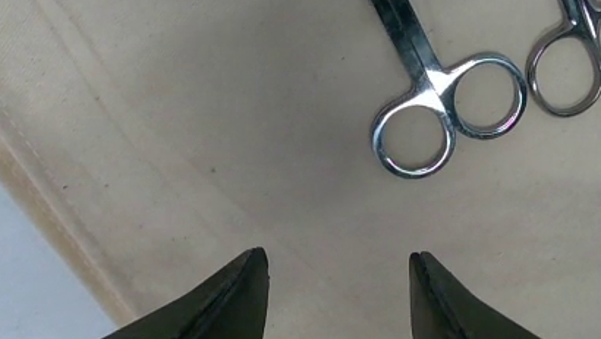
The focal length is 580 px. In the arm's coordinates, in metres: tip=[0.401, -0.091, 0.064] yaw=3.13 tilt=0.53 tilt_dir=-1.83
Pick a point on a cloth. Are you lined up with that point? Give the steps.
Cloth: pixel (145, 24)
Going straight down, the gripper lands at: (326, 198)
Error right in the image ≈ -0.050 m
Error up in the image ≈ 0.056 m
Image right, in the arm's axes = (cos(yaw), sin(yaw)) = (cos(3.13), sin(3.13)) = (-1.000, 0.012)
Image up, in the arm's axes = (-sin(yaw), cos(yaw)) = (-0.012, -1.000)
Move = error right * image right + error up * image up = -0.050 * (-1.000, 0.012) + 0.056 * (-0.012, -1.000) = (0.049, -0.057) m
Goal = tip + move = (0.401, -0.091) + (0.049, -0.057) = (0.450, -0.148) m
Distance to move = sqrt(0.049^2 + (-0.057)^2) = 0.075 m
Lined up (within 0.02 m)? 0.075 >= 0.02, so no
